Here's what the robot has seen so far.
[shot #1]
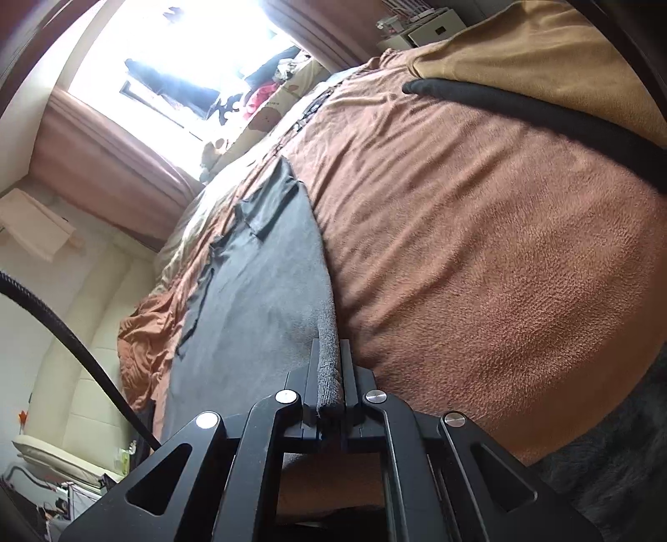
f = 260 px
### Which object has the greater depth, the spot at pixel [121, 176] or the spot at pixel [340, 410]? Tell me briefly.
the spot at pixel [121, 176]

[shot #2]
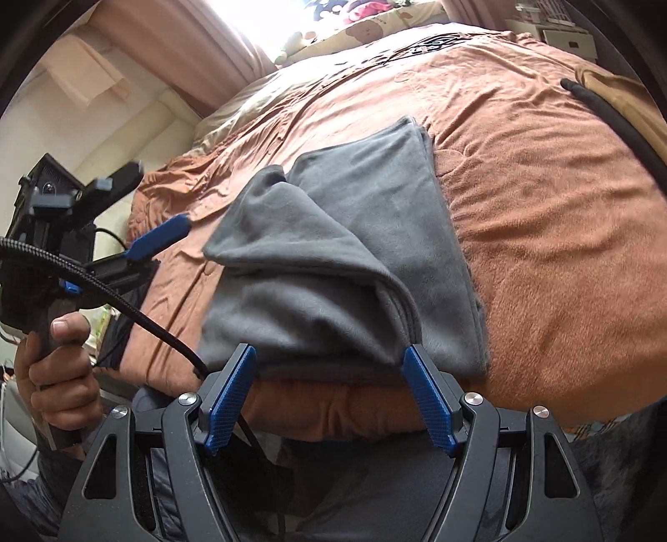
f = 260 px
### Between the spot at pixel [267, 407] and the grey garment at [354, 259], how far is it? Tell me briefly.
roughly 0.5ft

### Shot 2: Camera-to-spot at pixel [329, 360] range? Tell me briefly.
Approximately 0.6ft.

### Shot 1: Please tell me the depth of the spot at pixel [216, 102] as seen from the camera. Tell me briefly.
The camera is 5.1ft from the spot at pixel [216, 102].

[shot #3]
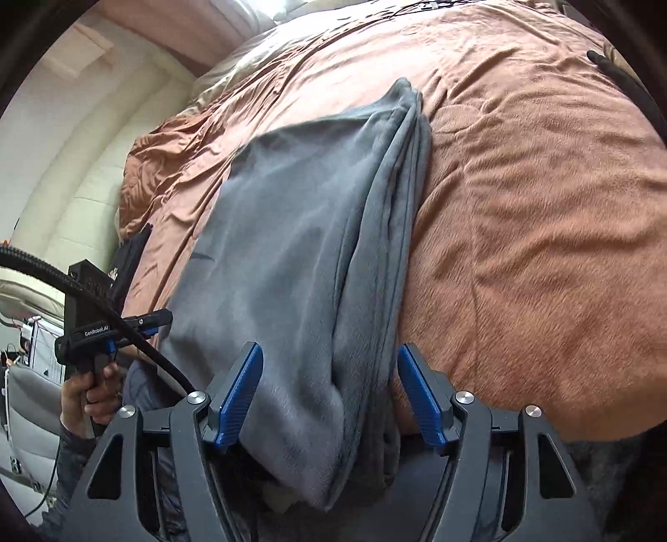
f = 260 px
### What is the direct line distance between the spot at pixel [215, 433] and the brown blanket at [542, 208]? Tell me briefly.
They're about 0.6ft apart.

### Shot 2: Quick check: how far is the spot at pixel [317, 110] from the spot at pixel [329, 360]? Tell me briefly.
Estimated: 2.1ft.

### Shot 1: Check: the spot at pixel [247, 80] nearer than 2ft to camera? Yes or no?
No.

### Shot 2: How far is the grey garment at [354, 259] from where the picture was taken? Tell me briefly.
Roughly 0.6ft from the viewpoint.

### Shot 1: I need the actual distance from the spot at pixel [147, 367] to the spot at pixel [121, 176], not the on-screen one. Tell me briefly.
Estimated: 4.6ft.

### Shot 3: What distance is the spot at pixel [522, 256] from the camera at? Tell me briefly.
I'd say 0.4ft.

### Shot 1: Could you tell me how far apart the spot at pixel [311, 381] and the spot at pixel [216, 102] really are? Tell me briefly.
~7.3ft

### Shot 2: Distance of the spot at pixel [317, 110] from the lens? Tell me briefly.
1.9ft, roughly.

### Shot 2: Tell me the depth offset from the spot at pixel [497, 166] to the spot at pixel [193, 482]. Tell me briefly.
Around -0.6ft, I think.

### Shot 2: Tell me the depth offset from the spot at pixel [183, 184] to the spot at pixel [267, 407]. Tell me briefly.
Something like -1.9ft.

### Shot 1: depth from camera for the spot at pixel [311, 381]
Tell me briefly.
Maybe 0.3ft.

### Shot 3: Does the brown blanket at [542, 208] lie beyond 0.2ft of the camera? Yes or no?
Yes.

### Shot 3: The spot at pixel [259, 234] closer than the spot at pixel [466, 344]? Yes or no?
No.

